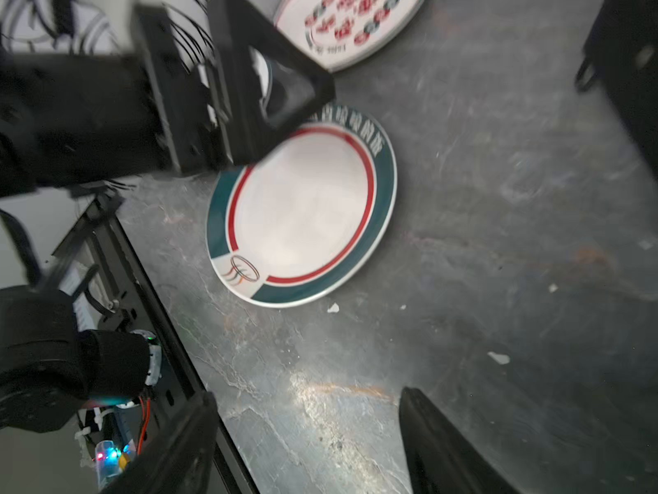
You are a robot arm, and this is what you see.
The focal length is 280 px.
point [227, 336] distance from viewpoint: 26.3 centimeters.
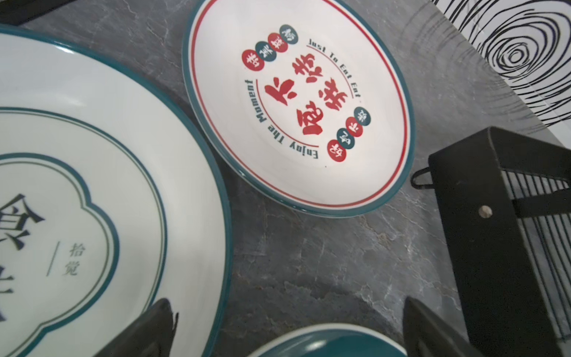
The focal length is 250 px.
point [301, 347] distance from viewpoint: 14.0 centimeters.
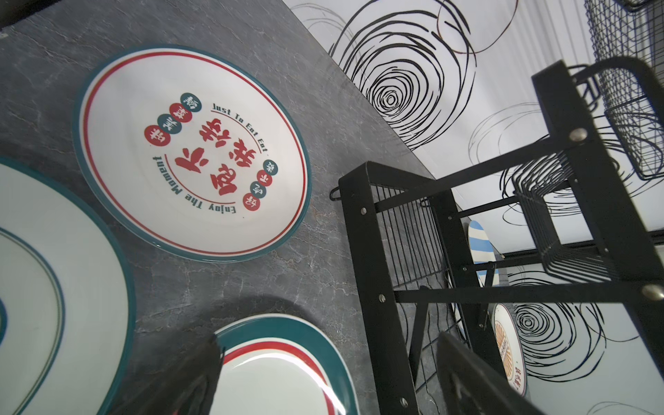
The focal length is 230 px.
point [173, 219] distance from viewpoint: 19.4 centimeters.
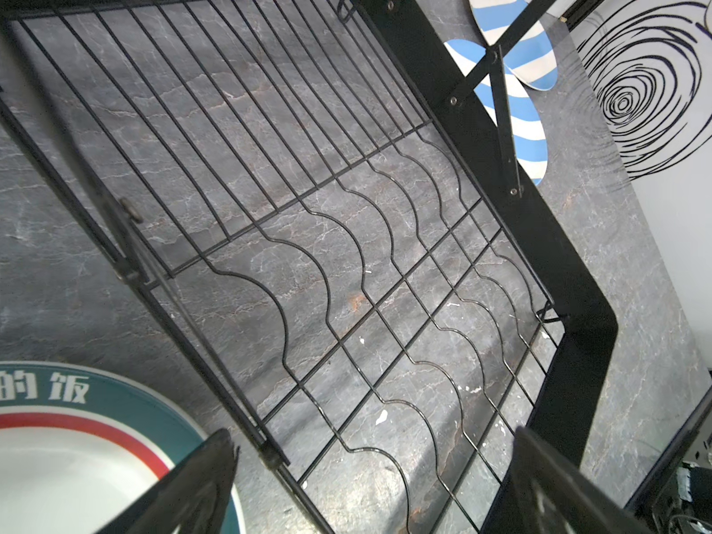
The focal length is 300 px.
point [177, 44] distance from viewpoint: 22.3 centimeters.
